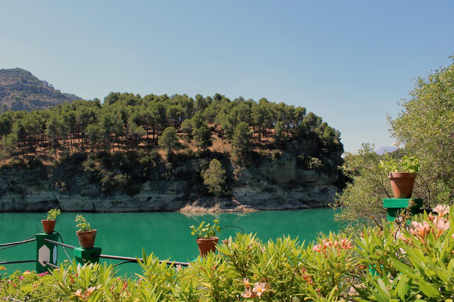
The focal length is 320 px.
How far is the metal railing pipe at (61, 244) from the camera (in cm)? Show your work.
Edge pixels: (44, 239), (74, 248)
Real size ≈ 38.4 cm
Apparent size = √((74 − 44)² + (248 − 239)²) = 31 px
Depth = focal length × real size / apparent size = 320 × 38.4 / 31 = 396.4 cm
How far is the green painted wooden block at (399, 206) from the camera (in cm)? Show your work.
Edge pixels: (382, 206), (422, 205)
Real size ≈ 40.2 cm
Apparent size = √((422 − 382)² + (206 − 205)²) = 40 px
Depth = focal length × real size / apparent size = 320 × 40.2 / 40 = 321.6 cm
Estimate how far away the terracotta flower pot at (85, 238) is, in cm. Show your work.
Edge pixels: (76, 233), (96, 233)
Real size ≈ 22.9 cm
Apparent size = 96 − 76 = 20 px
Depth = focal length × real size / apparent size = 320 × 22.9 / 20 = 366.4 cm
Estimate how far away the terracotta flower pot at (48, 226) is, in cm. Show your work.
Edge pixels: (41, 221), (56, 221)
Real size ≈ 21.6 cm
Apparent size = 56 − 41 = 15 px
Depth = focal length × real size / apparent size = 320 × 21.6 / 15 = 460.8 cm
